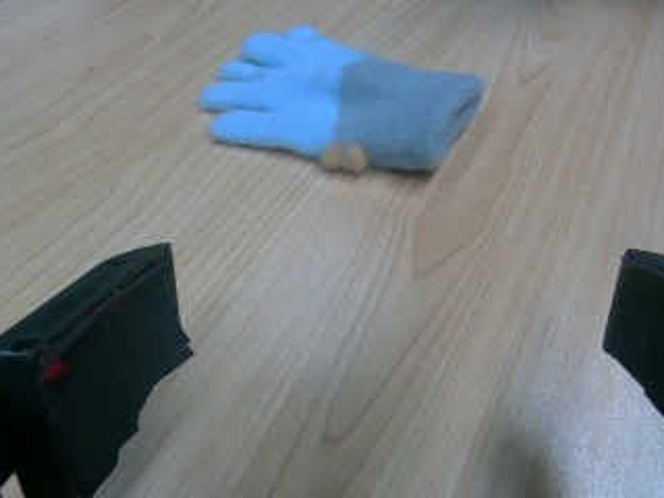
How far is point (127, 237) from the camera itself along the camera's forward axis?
0.17 meters

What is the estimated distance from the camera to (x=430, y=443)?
0.368 ft

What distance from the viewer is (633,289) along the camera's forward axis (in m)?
0.08

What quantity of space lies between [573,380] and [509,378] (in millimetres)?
17

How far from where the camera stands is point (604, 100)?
0.651 feet

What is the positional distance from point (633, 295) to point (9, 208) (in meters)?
0.22

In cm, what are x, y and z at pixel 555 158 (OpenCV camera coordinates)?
(8.9, -3.6, 17.6)

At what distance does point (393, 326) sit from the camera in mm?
135

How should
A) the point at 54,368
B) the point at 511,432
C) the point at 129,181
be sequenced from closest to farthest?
1. the point at 54,368
2. the point at 511,432
3. the point at 129,181

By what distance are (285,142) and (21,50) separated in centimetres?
21.2

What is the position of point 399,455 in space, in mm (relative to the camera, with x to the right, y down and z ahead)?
(17, 51, 111)

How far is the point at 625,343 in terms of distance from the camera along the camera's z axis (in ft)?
0.27

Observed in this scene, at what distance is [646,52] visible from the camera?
22.2 cm

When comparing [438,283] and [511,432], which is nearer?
[511,432]

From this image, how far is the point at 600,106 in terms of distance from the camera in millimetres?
196

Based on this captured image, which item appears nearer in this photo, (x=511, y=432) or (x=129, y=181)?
(x=511, y=432)

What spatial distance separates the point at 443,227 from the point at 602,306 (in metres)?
0.06
